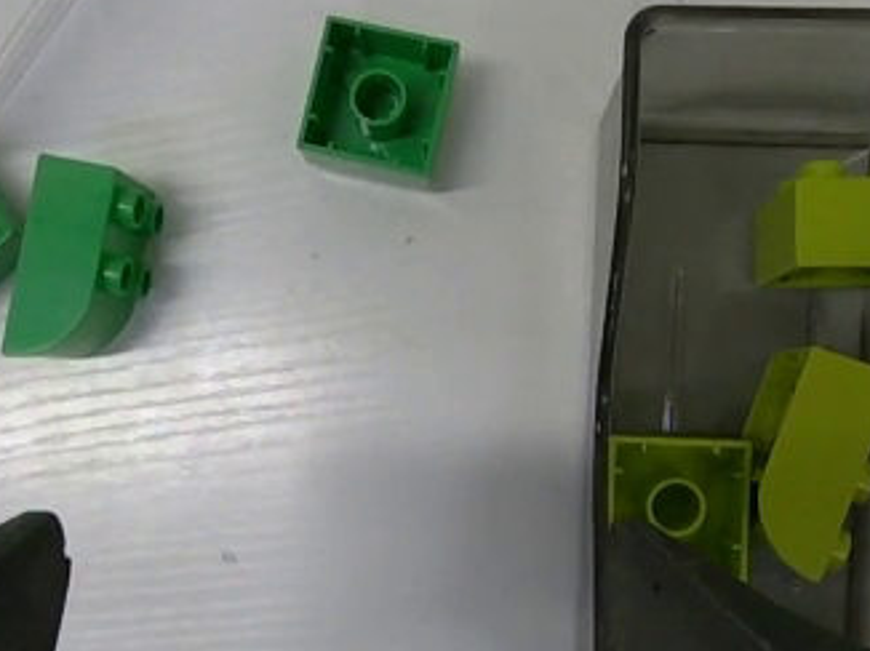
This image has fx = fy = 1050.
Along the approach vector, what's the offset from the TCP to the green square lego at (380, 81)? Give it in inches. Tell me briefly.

About 5.4 inches.

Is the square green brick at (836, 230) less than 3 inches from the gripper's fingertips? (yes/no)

no

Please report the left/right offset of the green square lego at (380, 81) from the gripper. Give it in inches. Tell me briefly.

It comes to 0.3 inches to the right.

